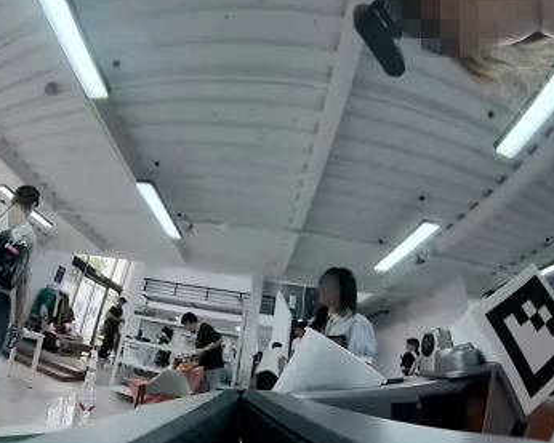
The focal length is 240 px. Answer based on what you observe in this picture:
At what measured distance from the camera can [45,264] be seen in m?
4.141

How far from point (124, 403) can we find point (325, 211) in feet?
13.267

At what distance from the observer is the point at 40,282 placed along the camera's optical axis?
395.9 cm

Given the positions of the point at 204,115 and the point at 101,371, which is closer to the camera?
the point at 204,115

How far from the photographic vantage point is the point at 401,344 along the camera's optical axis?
467.7 centimetres

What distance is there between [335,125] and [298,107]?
35.9cm

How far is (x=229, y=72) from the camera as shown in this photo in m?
1.781

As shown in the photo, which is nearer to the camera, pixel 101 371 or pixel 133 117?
pixel 133 117

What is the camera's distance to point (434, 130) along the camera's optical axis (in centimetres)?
202.6

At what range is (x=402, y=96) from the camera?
1838 mm

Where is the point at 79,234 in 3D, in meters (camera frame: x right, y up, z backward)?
(-3.841, -0.090, -3.828)

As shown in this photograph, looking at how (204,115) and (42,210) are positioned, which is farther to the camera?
(42,210)

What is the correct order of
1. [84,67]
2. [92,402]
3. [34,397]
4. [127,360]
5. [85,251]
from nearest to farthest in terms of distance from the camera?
1. [92,402]
2. [84,67]
3. [34,397]
4. [127,360]
5. [85,251]

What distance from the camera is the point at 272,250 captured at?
4.164m

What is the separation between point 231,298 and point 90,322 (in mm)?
3740

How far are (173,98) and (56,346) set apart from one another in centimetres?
562.0

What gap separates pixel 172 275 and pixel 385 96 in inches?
176.65

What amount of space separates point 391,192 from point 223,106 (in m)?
1.990

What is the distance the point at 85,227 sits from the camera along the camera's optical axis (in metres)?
3.852

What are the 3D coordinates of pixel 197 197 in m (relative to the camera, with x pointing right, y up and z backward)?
(-1.032, 0.341, -3.116)

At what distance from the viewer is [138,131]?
2.212 metres

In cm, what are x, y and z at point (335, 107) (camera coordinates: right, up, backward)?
(44.9, 86.2, -182.3)

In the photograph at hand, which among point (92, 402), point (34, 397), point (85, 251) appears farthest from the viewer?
point (85, 251)
